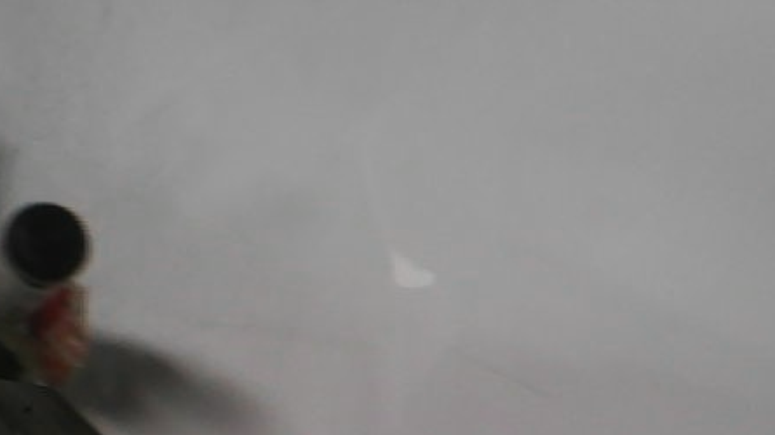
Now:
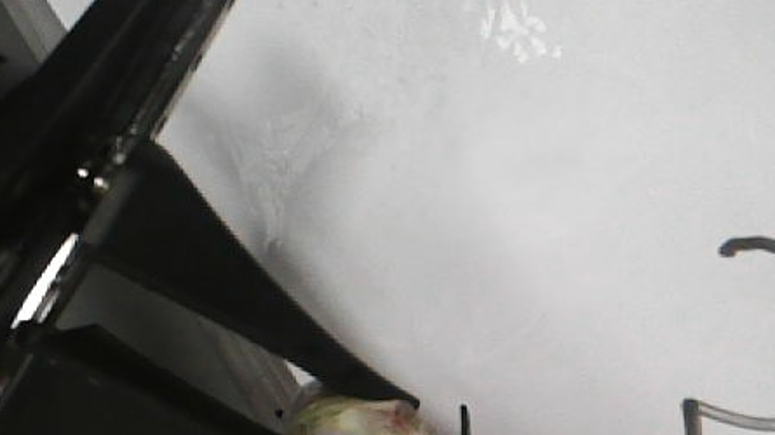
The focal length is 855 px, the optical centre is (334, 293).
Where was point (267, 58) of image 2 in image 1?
out of view
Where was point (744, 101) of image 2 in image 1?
[258, 7]
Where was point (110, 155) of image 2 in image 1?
out of view
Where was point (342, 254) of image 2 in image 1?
hidden
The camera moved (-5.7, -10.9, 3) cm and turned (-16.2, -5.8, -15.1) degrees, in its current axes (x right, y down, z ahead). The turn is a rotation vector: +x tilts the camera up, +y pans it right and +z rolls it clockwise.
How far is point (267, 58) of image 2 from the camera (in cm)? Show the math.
Match in image 1: out of view, so can't triangulate
Estimated depth ≈ 28.6 cm
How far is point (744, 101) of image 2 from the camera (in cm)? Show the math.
Match in image 1: (258, 7)
Lens distortion: small
Without the rotation = (258, 7) rotated by (16.2, 5.8, 15.1) degrees = (464, -296)
Disparity in y = -296 - 101 = -397 px
Pixels from centre = -296 - 293 = -589 px
Depth = (focal length × move down - pixels from centre × move ahead) / disparity = (855 × (-10.9) - (-589) × 3) / (-397) = (-9319.5 - (-1767)) / (-397) = -7552.5 / (-397) = 19.0 cm
